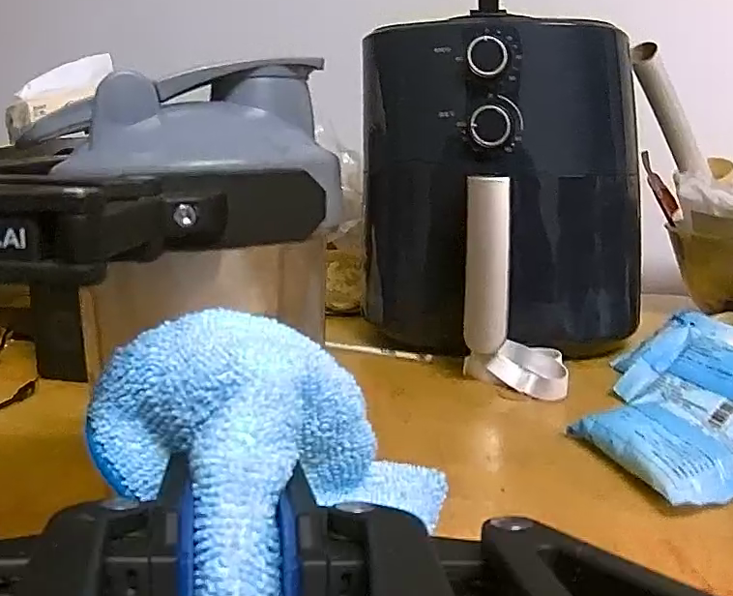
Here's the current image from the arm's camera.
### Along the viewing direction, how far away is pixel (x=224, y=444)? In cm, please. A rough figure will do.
About 12cm

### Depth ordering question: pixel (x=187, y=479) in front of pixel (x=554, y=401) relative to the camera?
Yes

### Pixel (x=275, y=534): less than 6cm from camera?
No

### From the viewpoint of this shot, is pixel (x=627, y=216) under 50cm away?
No

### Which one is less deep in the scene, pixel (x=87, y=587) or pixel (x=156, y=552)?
Pixel (x=87, y=587)

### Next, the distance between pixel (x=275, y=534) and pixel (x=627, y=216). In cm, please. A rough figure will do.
About 58cm

